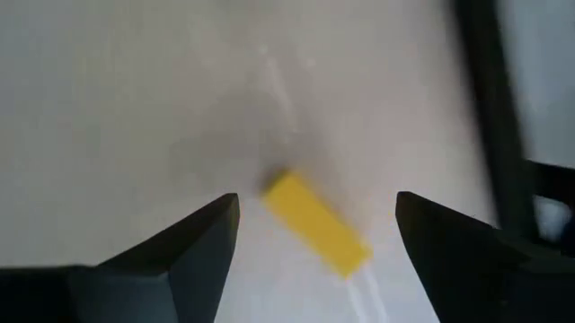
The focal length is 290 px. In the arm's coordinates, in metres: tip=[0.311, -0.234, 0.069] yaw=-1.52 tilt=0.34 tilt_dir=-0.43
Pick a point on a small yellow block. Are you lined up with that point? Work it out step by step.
Small yellow block: pixel (316, 222)
Where the gripper would land: (288, 187)
Error right in the picture ~ 0.017 m
Error up in the picture ~ -0.022 m
Picture right, in the arm's axes = (cos(yaw), sin(yaw)) = (cos(-1.52), sin(-1.52)) = (0.051, -0.999)
Picture up, in the arm's axes = (-sin(yaw), cos(yaw)) = (0.999, 0.051)
Move = error right * picture right + error up * picture up = 0.017 * (0.051, -0.999) + (-0.022) * (0.999, 0.051) = (-0.021, -0.018) m
Goal = tip + move = (0.311, -0.234) + (-0.021, -0.018) = (0.290, -0.252) m
Distance to move = sqrt((-0.021)**2 + (-0.018)**2) = 0.028 m
Lined up (within 0.02 m)? 0.028 >= 0.02, so no
